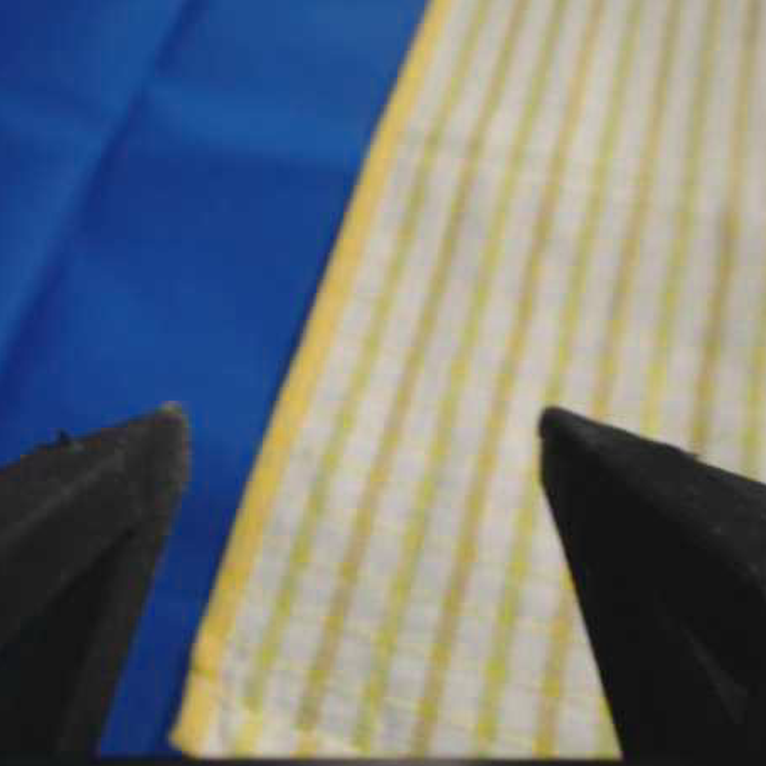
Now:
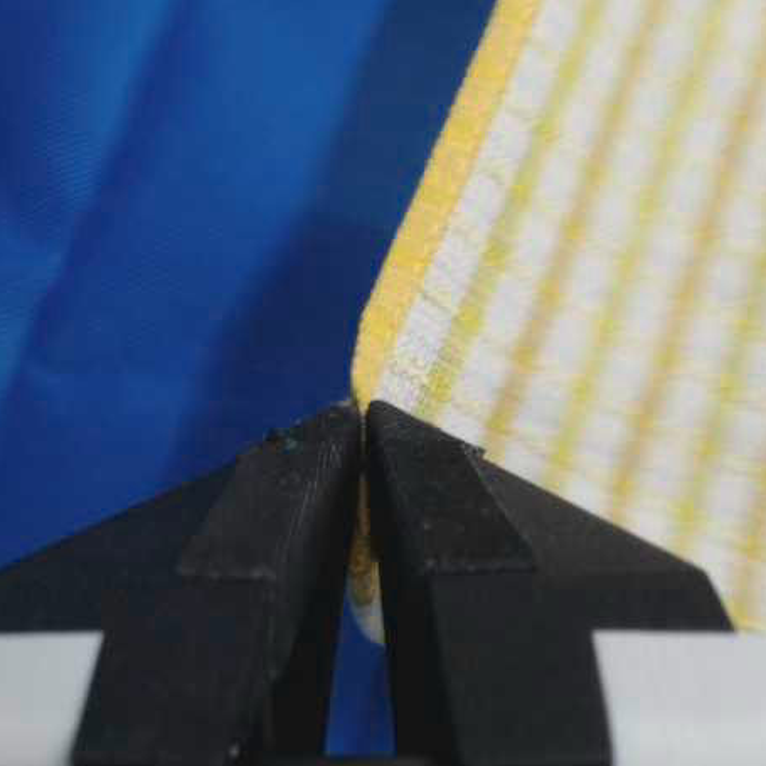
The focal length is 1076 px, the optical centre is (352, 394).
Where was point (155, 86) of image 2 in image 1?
[23, 343]
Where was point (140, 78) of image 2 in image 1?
[11, 337]
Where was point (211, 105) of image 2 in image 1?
[66, 355]
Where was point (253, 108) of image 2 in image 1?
[99, 357]
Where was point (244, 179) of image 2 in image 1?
[91, 410]
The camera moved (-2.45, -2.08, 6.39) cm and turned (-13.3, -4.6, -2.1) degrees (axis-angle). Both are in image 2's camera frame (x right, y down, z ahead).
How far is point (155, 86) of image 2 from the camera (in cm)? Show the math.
In image 1: (23, 343)
Lens distortion: small
With the camera's turn undone = (23, 343) rotated by (13.3, 4.6, 2.1) degrees = (111, 78)
Shift in x = 111 - 155 = -44 px
Pixels from centre = 111 - 352 = -241 px
Depth = (focal length × move right - pixels from centre × move ahead) / shift = (1076 × (-2.45) - (-241) × 6.39) / (-44) = (-2636.2 - (-1539.99)) / (-44) = -1096.21 / (-44) = 24.9 cm
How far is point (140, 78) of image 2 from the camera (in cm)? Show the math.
In image 1: (11, 337)
Lens distortion: small
With the camera's turn undone = (11, 337) rotated by (13.3, 4.6, 2.1) degrees = (99, 71)
Shift in x = 99 - 140 = -41 px
Pixels from centre = 99 - 352 = -253 px
Depth = (focal length × move right - pixels from centre × move ahead) / shift = (1076 × (-2.45) - (-253) × 6.39) / (-41) = (-2636.2 - (-1616.67)) / (-41) = -1019.53 / (-41) = 24.9 cm
